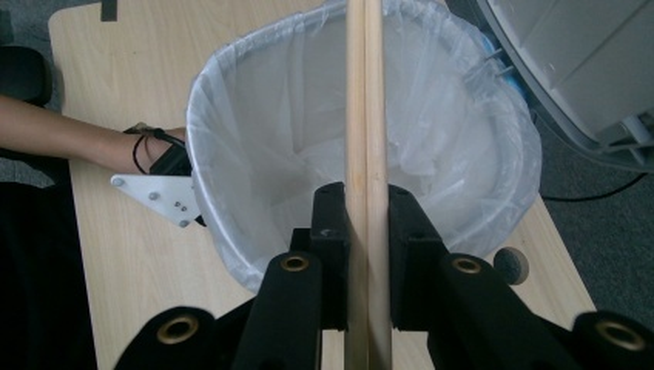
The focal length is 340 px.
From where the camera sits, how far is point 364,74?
10.4 cm

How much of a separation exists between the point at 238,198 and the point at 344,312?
0.529 feet

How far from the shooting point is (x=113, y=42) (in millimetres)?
484

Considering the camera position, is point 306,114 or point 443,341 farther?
point 306,114

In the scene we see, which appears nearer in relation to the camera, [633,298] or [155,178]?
[155,178]

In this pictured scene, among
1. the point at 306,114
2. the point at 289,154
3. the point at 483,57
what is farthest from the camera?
the point at 289,154

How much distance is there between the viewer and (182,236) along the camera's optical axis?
0.422 metres

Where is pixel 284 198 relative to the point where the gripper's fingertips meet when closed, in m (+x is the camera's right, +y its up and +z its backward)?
(-0.060, -0.010, -0.296)

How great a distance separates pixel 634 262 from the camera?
114.2 cm

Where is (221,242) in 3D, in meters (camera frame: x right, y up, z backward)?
(-0.060, -0.033, -0.191)

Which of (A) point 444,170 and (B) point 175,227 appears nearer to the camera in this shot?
(A) point 444,170

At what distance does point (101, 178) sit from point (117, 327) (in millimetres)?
188

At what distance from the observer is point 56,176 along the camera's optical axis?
0.585m

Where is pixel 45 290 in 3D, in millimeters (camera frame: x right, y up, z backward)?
(-354, -134, -420)

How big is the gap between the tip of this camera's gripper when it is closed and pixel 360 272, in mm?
30

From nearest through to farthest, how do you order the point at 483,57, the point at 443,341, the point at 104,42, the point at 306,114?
the point at 443,341
the point at 483,57
the point at 306,114
the point at 104,42

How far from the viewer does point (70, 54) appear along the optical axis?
474 mm

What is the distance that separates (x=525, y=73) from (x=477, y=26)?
5.8 cm

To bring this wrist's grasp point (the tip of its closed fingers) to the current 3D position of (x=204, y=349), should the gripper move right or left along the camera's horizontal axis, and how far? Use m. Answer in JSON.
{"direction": "left", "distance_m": 0.028}

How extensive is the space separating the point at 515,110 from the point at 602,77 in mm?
58

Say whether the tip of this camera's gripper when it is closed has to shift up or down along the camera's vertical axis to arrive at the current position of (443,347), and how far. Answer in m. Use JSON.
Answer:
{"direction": "down", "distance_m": 0.027}

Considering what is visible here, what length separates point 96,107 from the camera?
0.458 meters

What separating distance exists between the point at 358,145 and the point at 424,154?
0.211 m

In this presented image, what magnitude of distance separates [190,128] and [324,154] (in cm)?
23.7

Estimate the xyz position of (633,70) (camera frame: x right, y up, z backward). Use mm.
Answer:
(131, 49, -142)

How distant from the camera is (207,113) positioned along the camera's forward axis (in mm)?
213

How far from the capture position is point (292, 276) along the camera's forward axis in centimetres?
6.7
